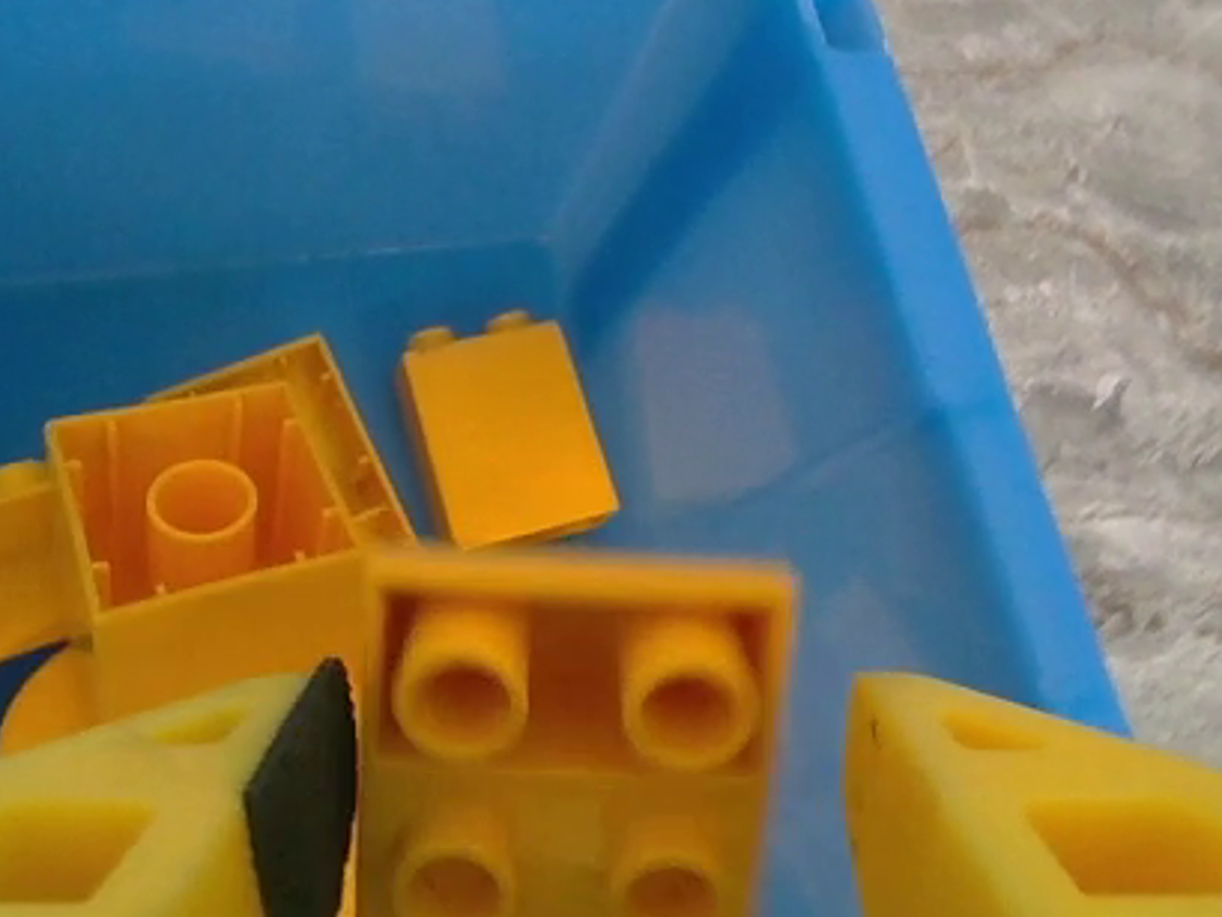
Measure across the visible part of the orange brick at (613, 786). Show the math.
Physical span ≈ 3.3 cm
Edges: (363, 777), (769, 792)
Span in pixels = sqrt((769 - 363)^2 + (792 - 777)^2) = 406 px
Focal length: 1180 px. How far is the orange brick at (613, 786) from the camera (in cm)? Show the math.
Distance = focal length * physical span / span in pixels = 1180 * 3.3 / 406 = 9.6 cm
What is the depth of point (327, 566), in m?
0.141
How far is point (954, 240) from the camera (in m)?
0.141
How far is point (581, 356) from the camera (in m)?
0.237
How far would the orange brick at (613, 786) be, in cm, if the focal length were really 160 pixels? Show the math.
Distance = focal length * physical span / span in pixels = 160 * 3.3 / 406 = 1.3 cm
